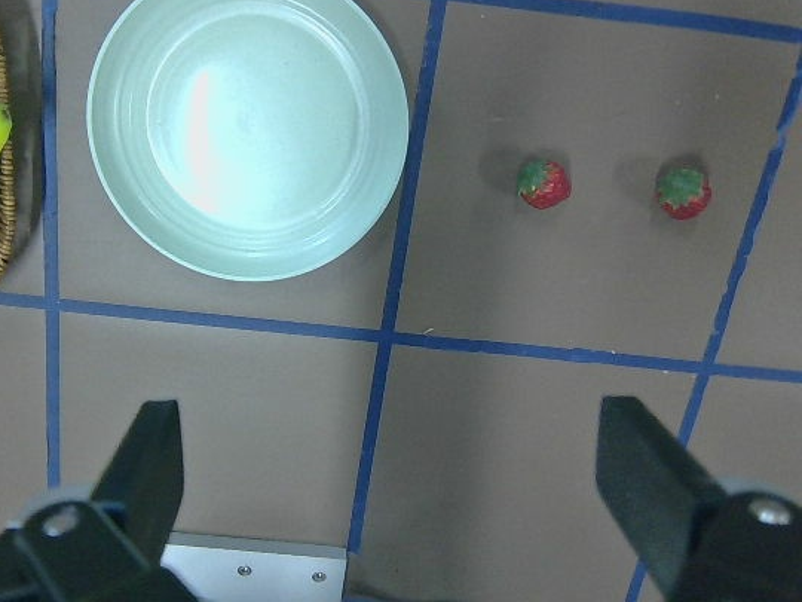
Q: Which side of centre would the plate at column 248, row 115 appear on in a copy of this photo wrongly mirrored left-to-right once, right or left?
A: Right.
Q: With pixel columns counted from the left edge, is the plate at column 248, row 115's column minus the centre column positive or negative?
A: Negative.
